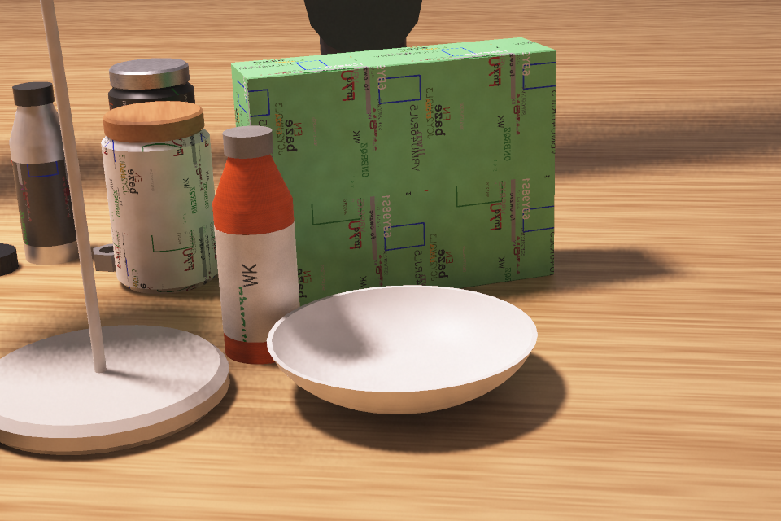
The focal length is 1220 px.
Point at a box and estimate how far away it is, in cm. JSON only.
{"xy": [412, 162], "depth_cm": 84.0}
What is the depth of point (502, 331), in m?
0.753
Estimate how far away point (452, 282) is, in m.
0.878
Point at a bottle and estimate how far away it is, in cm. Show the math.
Position in the image: (253, 244)
Endpoints: (246, 126), (264, 363)
Span in pixels = √((264 − 246)² + (363 − 126)²) = 238 px
Actual span ≈ 14.8 cm
Depth = focal length × actual span ÷ span in pixels = 1220 × 14.8 ÷ 238 = 75.9 cm
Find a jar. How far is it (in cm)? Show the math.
Position in the image: (160, 196)
Endpoints: (151, 101), (172, 292)
Span in pixels = √((172 − 151)² + (292 − 101)²) = 192 px
Actual span ≈ 14.1 cm
Depth = focal length × actual span ÷ span in pixels = 1220 × 14.1 ÷ 192 = 89.6 cm
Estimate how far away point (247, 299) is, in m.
0.755
